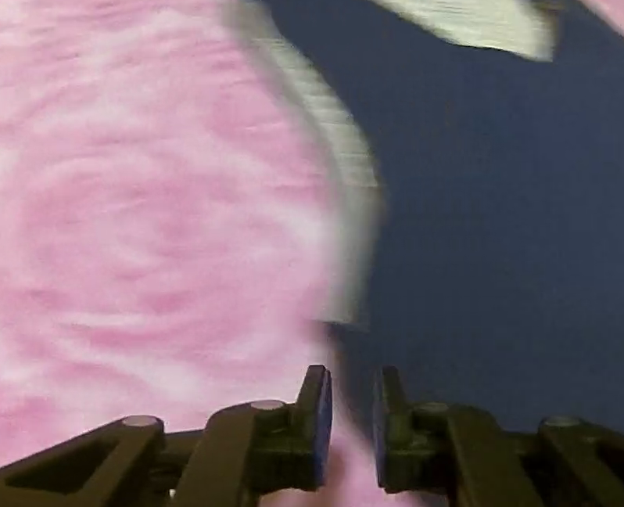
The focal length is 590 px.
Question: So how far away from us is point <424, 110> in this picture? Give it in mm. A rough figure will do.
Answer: About 302 millimetres.

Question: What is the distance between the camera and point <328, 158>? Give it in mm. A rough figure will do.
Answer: About 275 millimetres from the camera.

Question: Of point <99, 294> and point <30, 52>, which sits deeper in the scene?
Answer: Point <30, 52> is more distant.

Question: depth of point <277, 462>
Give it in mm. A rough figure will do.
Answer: It's about 97 millimetres away.

